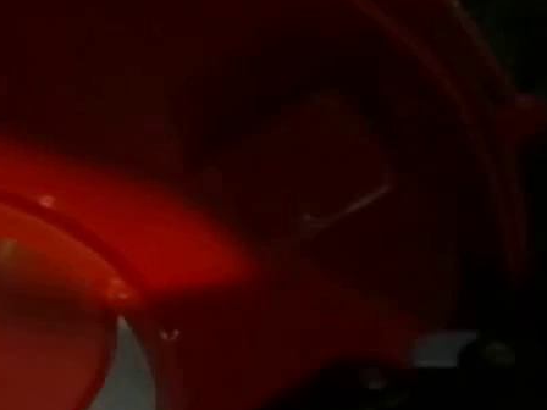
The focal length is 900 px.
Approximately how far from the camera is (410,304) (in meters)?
0.173

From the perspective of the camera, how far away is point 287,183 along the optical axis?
0.570 feet

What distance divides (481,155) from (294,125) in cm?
3.6

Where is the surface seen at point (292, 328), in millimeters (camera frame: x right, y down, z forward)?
(4, 25, 180)

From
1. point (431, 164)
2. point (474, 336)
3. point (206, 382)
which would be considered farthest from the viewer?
point (206, 382)

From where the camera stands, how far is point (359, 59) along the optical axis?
16.2 centimetres

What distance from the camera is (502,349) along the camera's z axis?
0.413 ft

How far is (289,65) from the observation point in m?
0.167

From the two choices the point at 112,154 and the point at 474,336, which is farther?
the point at 112,154

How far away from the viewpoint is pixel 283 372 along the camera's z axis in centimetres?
18.2

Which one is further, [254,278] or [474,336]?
[254,278]

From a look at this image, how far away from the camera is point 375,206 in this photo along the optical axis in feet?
0.560

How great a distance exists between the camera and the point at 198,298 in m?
0.182

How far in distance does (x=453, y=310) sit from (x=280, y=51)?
5.8cm

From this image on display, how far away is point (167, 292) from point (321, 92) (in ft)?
0.169

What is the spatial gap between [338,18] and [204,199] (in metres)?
0.045

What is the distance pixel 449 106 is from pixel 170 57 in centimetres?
5.3

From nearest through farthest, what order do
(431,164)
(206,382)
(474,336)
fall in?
1. (474,336)
2. (431,164)
3. (206,382)

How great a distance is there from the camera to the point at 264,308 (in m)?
0.180

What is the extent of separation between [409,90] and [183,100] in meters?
0.043

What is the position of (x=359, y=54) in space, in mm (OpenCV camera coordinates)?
(16, -27, 162)

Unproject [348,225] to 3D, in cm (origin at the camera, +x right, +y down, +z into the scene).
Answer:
(1.5, 0.4, 17.3)

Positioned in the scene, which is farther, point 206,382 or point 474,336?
point 206,382
